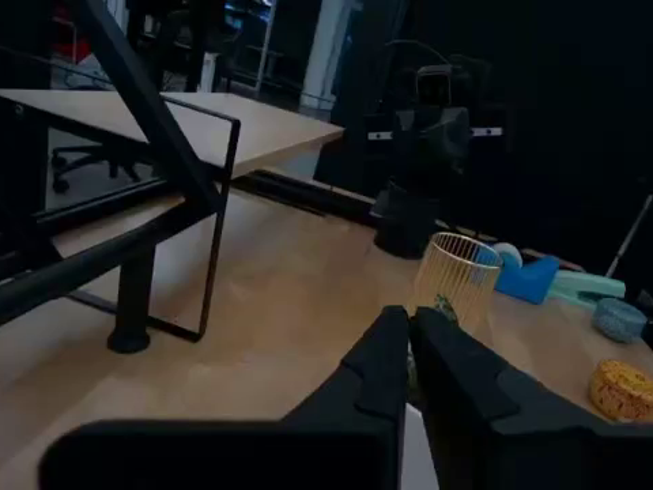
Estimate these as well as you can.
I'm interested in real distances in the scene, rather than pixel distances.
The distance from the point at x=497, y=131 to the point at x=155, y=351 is 0.434 meters.
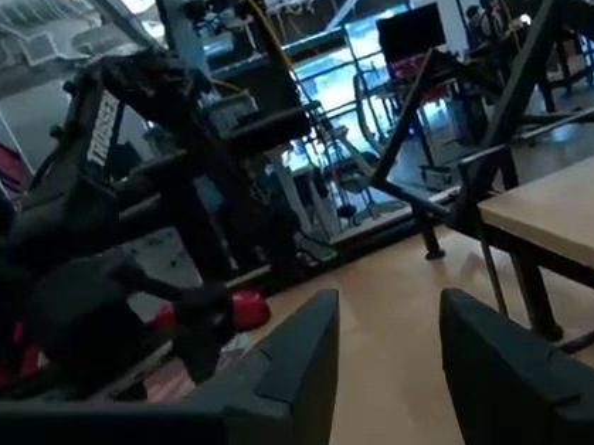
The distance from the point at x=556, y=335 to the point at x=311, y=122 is 0.840 meters.
